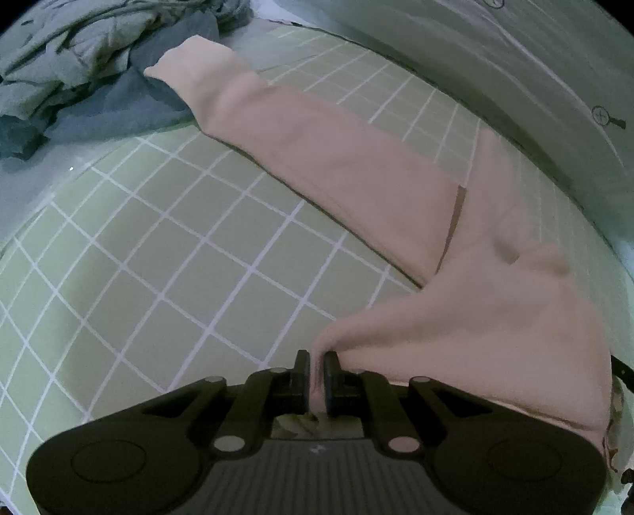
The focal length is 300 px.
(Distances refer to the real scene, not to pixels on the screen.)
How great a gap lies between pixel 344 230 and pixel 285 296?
0.214 feet

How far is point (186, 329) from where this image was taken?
0.164 m

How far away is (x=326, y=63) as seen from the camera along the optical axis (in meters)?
0.293

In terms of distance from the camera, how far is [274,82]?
0.259m

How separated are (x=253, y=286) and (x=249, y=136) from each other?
0.136 meters

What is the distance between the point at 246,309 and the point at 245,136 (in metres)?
0.150

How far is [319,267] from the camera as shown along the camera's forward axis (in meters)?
0.193

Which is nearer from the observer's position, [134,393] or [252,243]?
[134,393]

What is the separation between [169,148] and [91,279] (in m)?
0.123

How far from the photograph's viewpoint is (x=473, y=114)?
322 mm

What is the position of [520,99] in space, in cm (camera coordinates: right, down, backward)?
(27.5, -25.0, -25.3)

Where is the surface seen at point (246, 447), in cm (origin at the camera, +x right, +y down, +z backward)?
(-1.4, 3.5, -5.8)

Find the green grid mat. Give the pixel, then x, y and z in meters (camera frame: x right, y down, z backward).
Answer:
[178,253], at (-0.087, -0.023, -0.179)

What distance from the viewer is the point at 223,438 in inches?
2.40

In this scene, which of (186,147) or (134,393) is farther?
(186,147)

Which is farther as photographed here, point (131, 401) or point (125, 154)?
point (125, 154)

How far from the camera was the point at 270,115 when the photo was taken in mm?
236

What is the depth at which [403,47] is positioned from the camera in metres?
0.297
